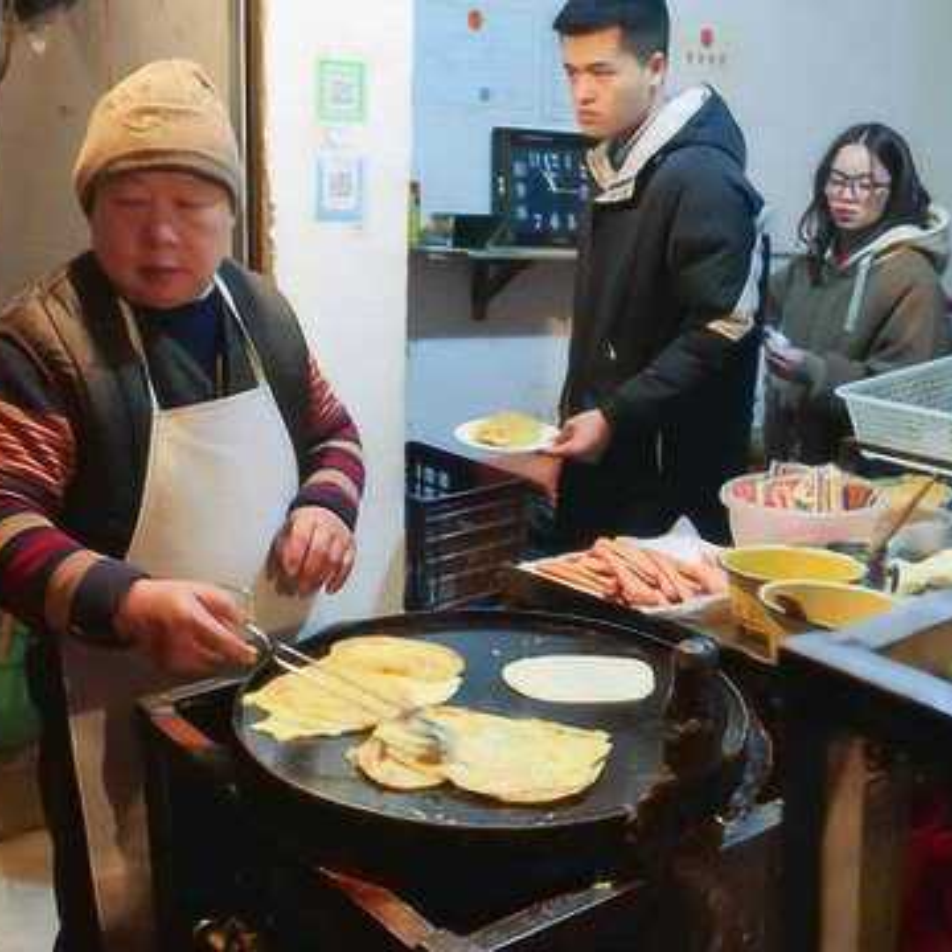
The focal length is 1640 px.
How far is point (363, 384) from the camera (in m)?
3.727
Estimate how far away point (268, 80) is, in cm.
339.9
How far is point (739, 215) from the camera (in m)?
3.449
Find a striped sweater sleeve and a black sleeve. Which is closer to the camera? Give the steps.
Striped sweater sleeve: at (27, 501), depth ≈ 232.6 cm
Black sleeve: at (699, 292), depth ≈ 343.4 cm
Compare the depths: 232.6 < 343.4
Answer: striped sweater sleeve
